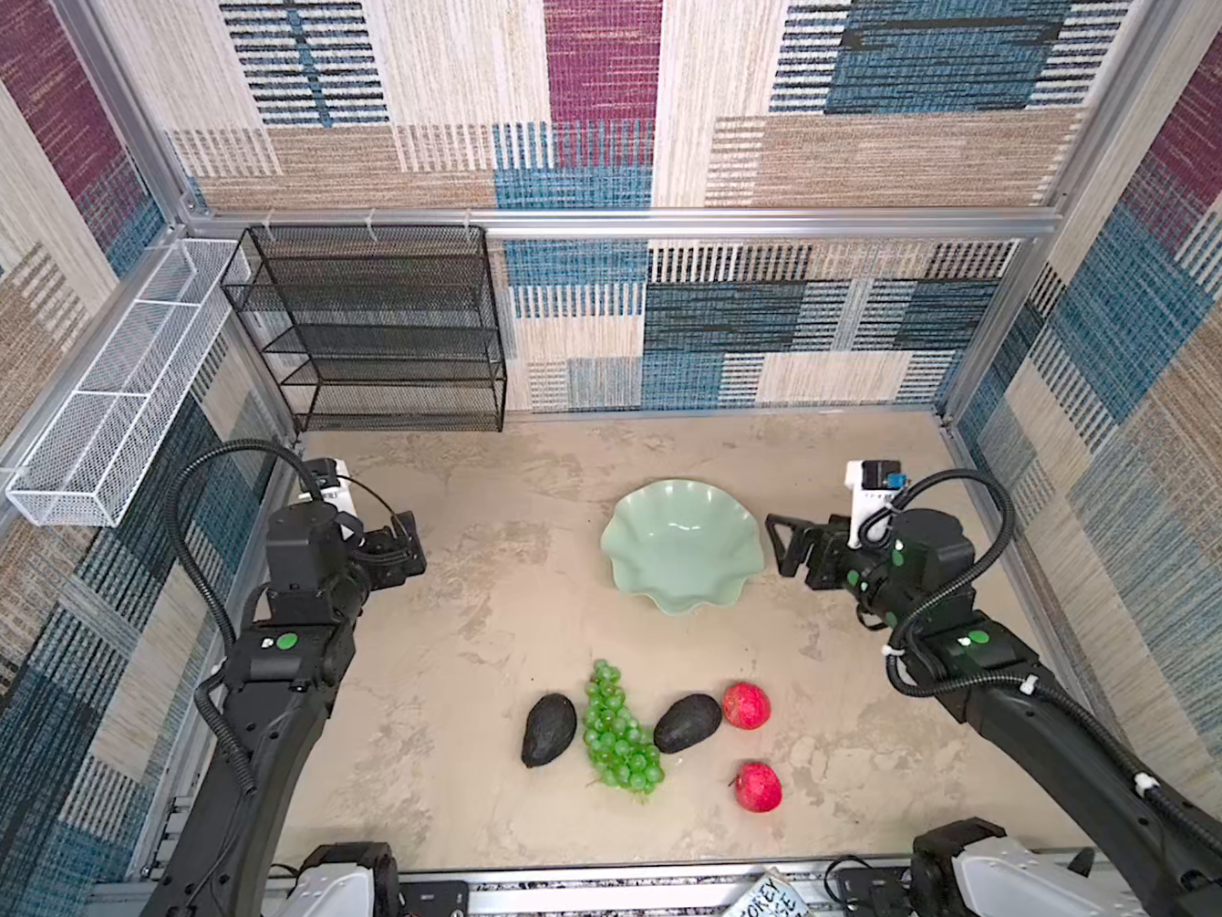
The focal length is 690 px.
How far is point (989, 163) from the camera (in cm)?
93.0
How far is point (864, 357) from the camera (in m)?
1.192
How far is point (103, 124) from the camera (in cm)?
81.9
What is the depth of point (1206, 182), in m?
0.741
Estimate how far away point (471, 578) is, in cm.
102.8
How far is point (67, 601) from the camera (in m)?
0.747
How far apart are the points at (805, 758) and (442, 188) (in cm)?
88.2
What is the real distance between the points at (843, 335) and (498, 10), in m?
0.710
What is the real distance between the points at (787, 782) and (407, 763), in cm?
46.6
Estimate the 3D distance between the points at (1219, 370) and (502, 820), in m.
0.929
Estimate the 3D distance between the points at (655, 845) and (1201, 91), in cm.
102.5
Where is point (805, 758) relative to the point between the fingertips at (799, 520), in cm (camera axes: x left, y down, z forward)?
-1.9, 29.7, 3.9
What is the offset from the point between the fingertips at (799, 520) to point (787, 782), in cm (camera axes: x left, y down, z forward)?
0.9, 31.6, 1.7
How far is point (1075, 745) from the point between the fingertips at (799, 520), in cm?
36.6
